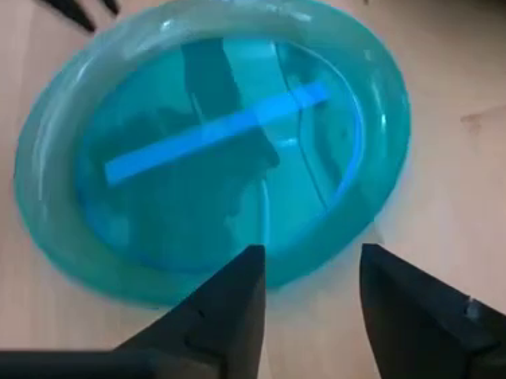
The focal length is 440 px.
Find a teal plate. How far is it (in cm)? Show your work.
Pixel: (214, 141)
Opposite edges: (15, 177), (408, 111)
Apparent size = sqrt((408 - 15)^2 + (177 - 111)^2) = 399 px
Real size ≈ 15.5 cm
Distance from the camera = focal length * real size / apparent size = 440 * 15.5 / 399 = 17.1 cm
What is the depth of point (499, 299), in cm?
13.0
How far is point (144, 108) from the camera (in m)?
0.193
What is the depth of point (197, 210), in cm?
16.1
